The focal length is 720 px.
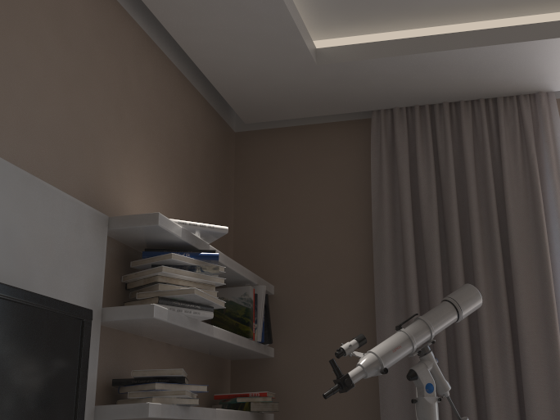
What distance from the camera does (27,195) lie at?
228 centimetres

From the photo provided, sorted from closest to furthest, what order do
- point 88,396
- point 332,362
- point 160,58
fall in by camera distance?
point 88,396 < point 332,362 < point 160,58

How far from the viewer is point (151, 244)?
114 inches

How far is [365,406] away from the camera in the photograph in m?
3.54

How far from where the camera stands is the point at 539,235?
11.1 ft

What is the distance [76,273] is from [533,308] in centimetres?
202

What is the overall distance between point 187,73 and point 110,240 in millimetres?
1158

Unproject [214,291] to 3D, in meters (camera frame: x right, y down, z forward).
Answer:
(-0.25, 0.32, 2.90)

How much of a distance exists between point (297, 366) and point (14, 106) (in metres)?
1.96

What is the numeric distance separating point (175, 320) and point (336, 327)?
1.22 meters

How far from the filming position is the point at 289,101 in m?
3.83

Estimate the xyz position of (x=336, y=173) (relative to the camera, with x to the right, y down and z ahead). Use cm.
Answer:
(31, -20, 396)

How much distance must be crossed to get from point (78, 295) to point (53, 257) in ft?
0.57

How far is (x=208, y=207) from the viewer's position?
12.2ft

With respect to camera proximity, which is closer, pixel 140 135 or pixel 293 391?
pixel 140 135

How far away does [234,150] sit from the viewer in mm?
4182

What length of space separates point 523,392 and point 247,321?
1320 mm

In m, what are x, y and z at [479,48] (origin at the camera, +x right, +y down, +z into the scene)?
(0.92, -0.75, 3.26)

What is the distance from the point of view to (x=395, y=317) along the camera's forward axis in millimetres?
3538

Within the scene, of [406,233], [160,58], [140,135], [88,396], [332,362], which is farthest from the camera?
[406,233]

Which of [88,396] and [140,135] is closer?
[88,396]

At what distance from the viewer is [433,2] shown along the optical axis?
3232 millimetres

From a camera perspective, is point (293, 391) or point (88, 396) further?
point (293, 391)
